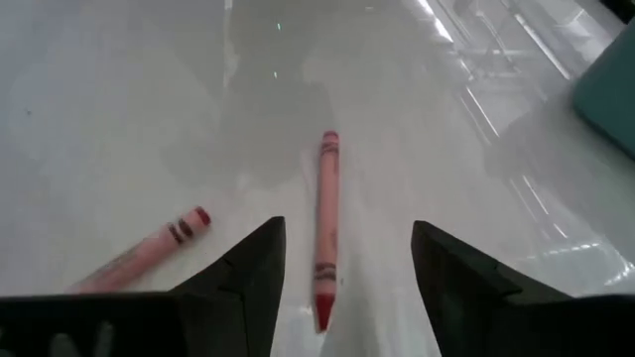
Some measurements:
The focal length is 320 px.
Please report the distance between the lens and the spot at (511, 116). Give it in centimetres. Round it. Roughly 23 cm.
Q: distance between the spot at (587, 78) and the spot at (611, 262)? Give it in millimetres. Roughly 132 mm.
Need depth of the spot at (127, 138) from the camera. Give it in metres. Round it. Roughly 0.16 m.
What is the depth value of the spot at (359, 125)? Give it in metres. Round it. Roughly 0.19 m.
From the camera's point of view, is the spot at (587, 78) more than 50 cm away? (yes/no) No.
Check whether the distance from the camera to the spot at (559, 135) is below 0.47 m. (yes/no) Yes.
